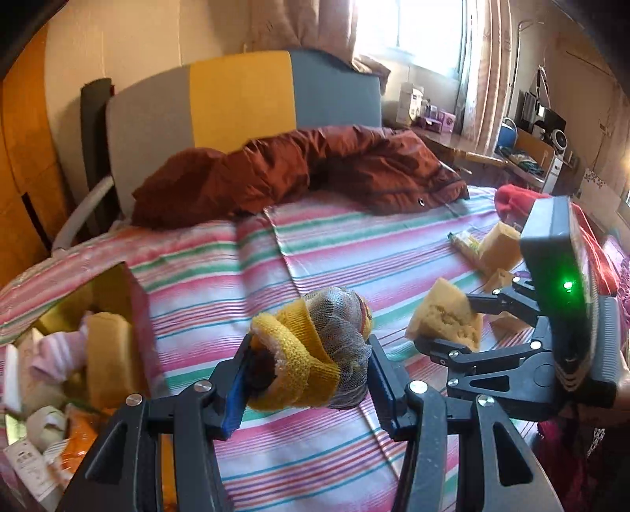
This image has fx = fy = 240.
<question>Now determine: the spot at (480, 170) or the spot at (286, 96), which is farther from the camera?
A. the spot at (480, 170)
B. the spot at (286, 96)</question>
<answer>A</answer>
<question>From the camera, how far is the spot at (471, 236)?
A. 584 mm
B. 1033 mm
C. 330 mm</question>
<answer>C</answer>
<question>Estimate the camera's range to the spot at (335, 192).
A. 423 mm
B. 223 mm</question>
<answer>A</answer>
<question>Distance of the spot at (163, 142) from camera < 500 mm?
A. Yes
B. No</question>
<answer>B</answer>
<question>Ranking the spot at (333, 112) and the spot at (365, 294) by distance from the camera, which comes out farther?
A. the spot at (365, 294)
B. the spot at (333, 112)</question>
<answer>B</answer>
